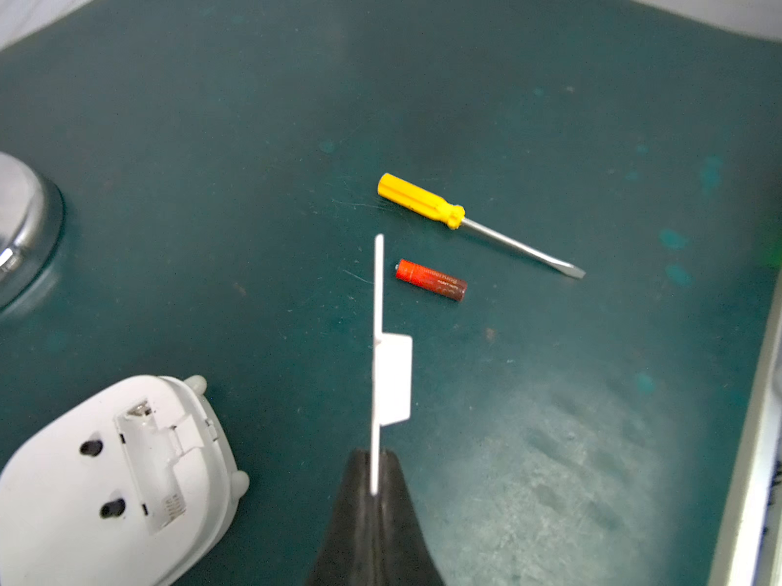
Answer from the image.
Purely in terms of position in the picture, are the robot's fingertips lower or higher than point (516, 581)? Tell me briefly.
The robot's fingertips are higher in the picture.
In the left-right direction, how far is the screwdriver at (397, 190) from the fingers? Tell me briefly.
1.6 centimetres right.
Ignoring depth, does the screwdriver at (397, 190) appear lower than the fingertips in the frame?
No.
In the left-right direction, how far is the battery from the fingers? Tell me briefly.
2.6 centimetres right.
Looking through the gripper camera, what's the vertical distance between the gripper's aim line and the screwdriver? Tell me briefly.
Target offset 3.7 centimetres up.
